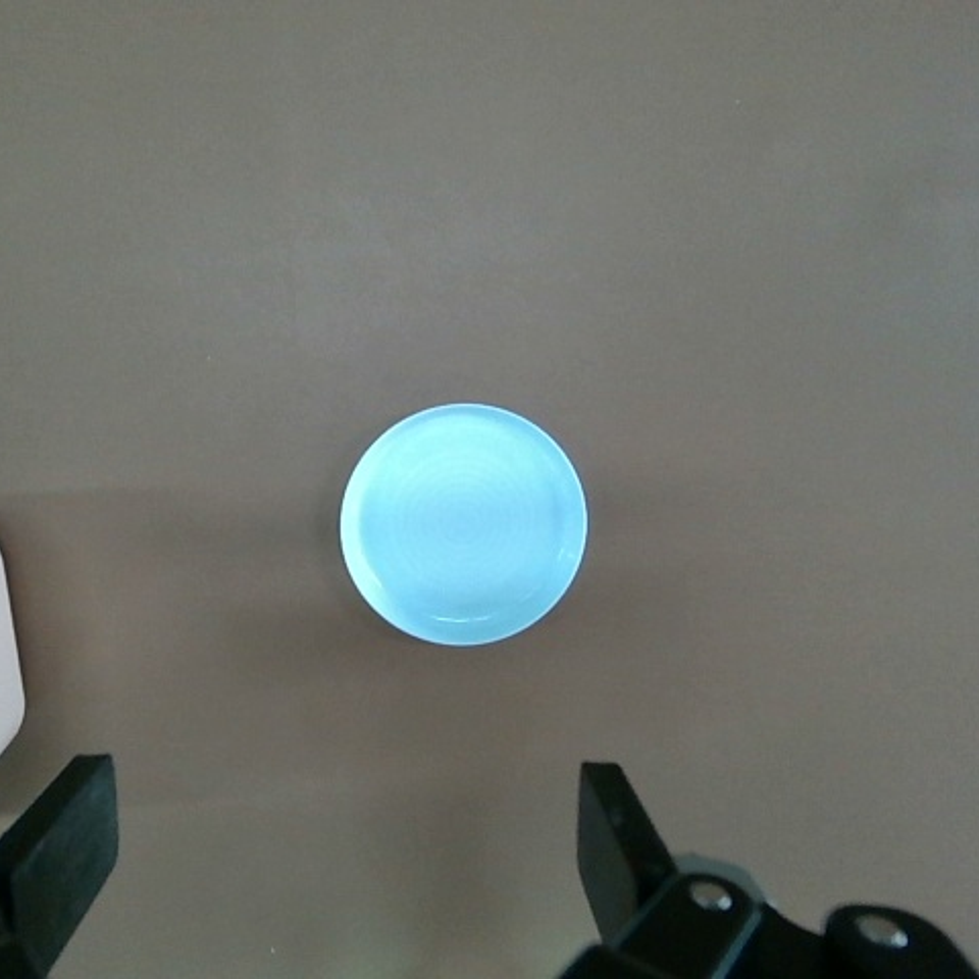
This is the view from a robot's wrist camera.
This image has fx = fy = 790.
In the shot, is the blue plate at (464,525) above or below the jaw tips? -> In the shot, the blue plate at (464,525) is above the jaw tips.
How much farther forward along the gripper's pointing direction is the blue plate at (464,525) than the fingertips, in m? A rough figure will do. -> 0.44m more.
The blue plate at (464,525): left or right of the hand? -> Right, I think.
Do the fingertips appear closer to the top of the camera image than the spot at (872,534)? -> No.
